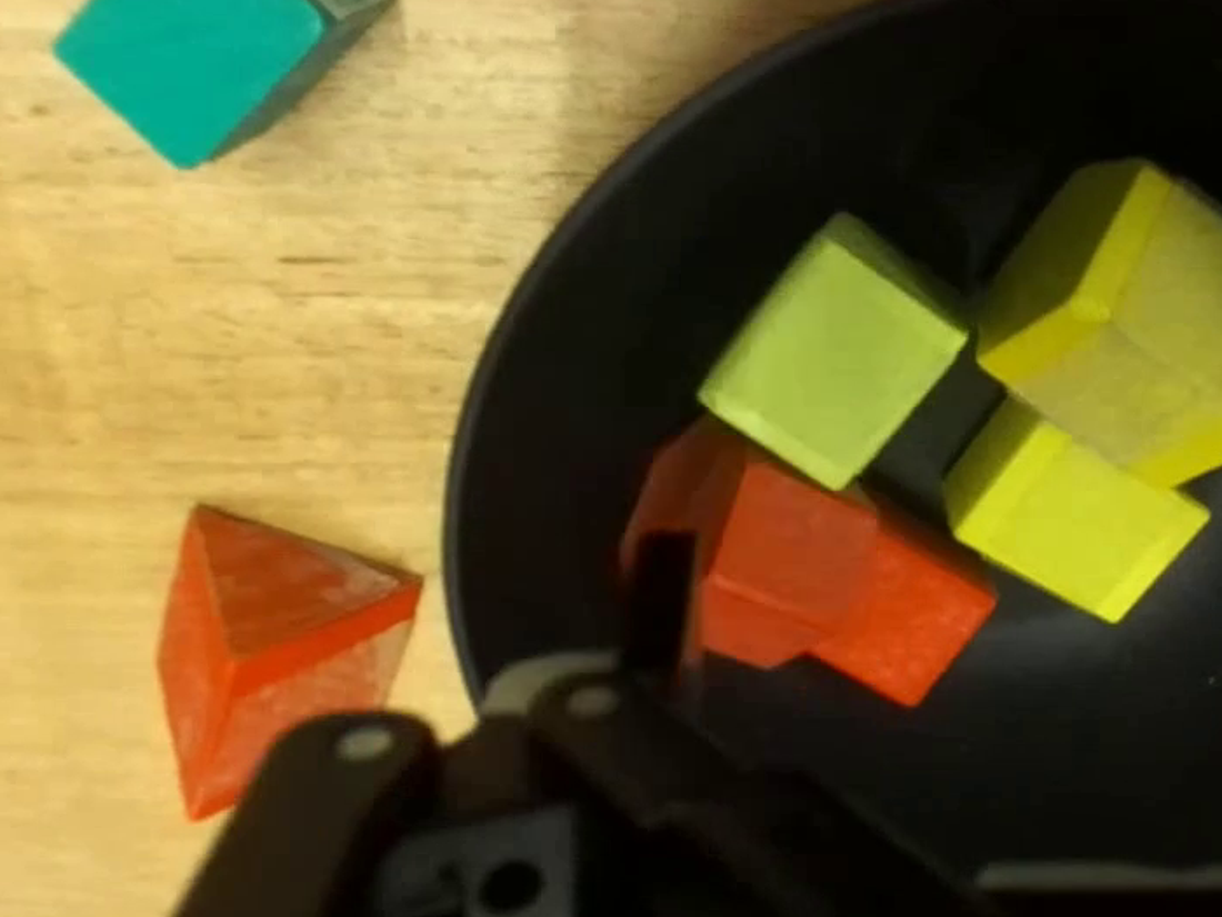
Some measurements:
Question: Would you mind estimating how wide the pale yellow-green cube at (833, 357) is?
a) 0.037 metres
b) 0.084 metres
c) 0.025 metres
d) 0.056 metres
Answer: a

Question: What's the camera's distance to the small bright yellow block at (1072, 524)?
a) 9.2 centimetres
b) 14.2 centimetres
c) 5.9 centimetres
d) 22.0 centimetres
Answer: d

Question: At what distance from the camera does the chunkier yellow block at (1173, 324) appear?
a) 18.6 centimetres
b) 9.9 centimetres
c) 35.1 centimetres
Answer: a

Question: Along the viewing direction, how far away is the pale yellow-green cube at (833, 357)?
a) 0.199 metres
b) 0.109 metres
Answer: a

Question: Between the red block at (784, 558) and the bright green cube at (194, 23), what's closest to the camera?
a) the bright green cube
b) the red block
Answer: a

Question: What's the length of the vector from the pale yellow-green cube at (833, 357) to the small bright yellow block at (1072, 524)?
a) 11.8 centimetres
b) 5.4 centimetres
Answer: b

